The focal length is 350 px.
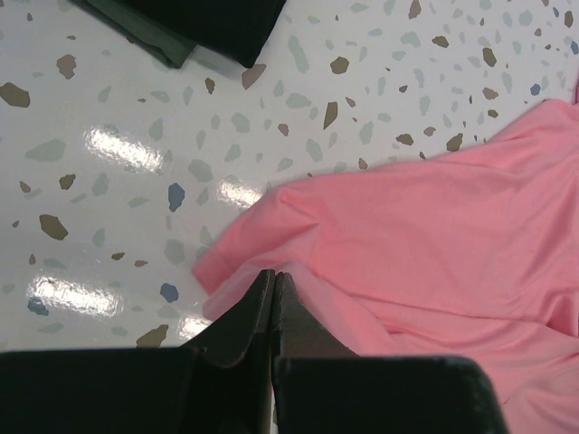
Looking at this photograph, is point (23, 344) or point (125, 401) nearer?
point (125, 401)

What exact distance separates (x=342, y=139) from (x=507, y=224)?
0.675ft

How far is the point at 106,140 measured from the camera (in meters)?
0.254

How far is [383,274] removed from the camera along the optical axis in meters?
0.322

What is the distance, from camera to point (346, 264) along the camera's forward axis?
12.19 inches

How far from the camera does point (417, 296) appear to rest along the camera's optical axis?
33.3 cm

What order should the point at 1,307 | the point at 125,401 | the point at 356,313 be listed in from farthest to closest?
the point at 356,313, the point at 1,307, the point at 125,401

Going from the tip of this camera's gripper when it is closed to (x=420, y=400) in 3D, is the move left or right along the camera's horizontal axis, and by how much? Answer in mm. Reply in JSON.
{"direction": "right", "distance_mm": 19}

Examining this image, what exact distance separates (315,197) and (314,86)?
0.097 m

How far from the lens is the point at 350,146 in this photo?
31.5 cm

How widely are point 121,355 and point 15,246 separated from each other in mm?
269

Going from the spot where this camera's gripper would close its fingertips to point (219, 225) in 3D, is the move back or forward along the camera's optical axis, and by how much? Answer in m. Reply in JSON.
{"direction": "forward", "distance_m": 0.132}

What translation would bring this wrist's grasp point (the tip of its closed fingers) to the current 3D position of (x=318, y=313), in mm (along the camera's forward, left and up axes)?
(153, -28, -55)

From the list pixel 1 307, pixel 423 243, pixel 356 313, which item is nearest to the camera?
pixel 1 307

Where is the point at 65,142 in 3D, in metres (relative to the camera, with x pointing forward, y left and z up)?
(0.246, 0.162, 0.055)

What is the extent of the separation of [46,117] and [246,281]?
182 millimetres

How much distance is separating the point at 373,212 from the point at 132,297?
0.680 feet

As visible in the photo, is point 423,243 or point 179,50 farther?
point 423,243

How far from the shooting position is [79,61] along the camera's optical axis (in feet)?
0.814

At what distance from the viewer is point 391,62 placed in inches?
12.88

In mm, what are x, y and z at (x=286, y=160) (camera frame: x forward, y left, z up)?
(297, 8, 50)

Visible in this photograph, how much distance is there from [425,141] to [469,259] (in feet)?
0.416

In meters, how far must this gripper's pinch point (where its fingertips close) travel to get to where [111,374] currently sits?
0.117

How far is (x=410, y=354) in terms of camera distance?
0.326m

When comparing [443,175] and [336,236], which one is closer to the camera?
[336,236]

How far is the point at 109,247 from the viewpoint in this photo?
0.840 ft

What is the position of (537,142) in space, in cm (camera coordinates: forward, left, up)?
(38.2, -26.6, 8.5)
